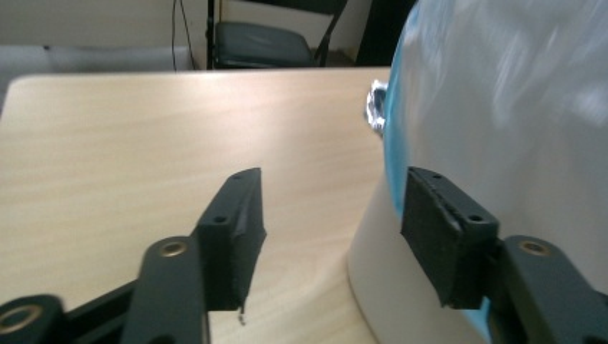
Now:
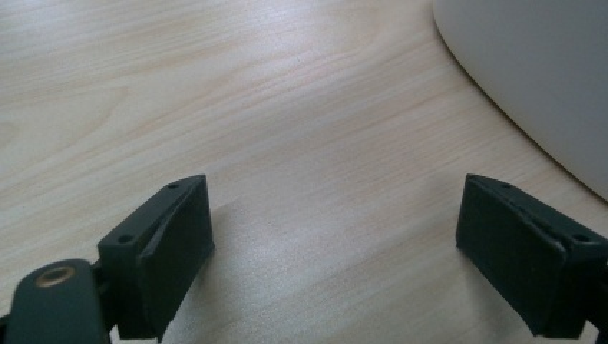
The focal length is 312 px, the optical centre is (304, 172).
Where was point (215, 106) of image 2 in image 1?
[214, 325]
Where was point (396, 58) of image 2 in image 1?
[325, 294]
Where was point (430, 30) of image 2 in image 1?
[346, 274]
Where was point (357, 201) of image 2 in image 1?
out of view
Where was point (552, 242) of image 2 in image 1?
on the gripper
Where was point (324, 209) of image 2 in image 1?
out of view
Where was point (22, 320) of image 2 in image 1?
on the gripper
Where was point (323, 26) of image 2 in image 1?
[284, 265]
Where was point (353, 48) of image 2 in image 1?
[300, 284]
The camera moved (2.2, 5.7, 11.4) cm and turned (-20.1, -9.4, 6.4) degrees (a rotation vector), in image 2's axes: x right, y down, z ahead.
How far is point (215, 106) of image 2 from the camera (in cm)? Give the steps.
Match in image 1: (214, 325)
Lens distortion: small
With the camera's turn undone = (214, 325) rotated by (20.1, 9.4, -6.4) degrees = (283, 208)
Parallax in y = 208 - 106 = 102 px
Pixels from centre = 208 - 172 = 36 px
Depth = (focal length × move down - pixels from centre × move ahead) / parallax = (312 × 5.7 - 36 × 11.4) / 102 = (1778.4 - 410.4) / 102 = 1368 / 102 = 13.4 cm
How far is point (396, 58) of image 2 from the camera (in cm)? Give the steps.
Match in image 1: (325, 294)
Lens distortion: small
With the camera's turn undone = (325, 294) rotated by (20.1, 9.4, -6.4) degrees = (382, 175)
Parallax in y = 175 - 58 = 117 px
Pixels from centre = 175 - 172 = 3 px
Depth = (focal length × move down - pixels from centre × move ahead) / parallax = (312 × 5.7 - 3 × 11.4) / 117 = (1778.4 - 34.2) / 117 = 1744.2 / 117 = 14.9 cm
